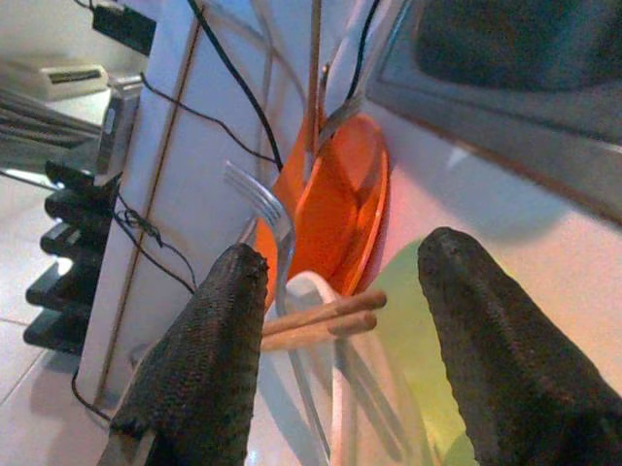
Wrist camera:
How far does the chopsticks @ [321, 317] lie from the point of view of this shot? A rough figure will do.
13 centimeters
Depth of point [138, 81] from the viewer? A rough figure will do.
45 centimeters
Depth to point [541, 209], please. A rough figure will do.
15 centimeters
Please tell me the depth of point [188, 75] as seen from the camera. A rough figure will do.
45 centimeters
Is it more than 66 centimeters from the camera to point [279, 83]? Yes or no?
no
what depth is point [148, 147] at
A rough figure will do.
47 centimeters
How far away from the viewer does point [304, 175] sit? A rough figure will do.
35 centimeters
